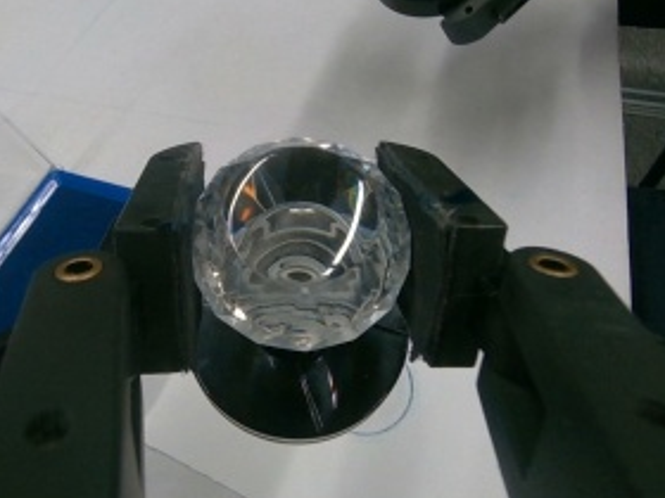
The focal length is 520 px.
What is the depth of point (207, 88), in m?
0.320
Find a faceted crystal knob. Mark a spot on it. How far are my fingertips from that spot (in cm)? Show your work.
Where the fingertips would meet: at (287, 198), depth ≈ 10.8 cm
Faceted crystal knob: at (300, 224), depth ≈ 9.5 cm
Ahead = object depth − fingertip depth = 9.5 − 10.8 = -1.3 cm
Right of the fingertips ≈ 0.2 cm
Down from the fingertips ≈ 0.5 cm
Total distance = √(ahead² + right² + down²) = √((-1.3)² + 0.2² + 0.5²) = 1.4 cm
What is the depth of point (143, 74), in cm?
33.4
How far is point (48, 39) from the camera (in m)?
0.370
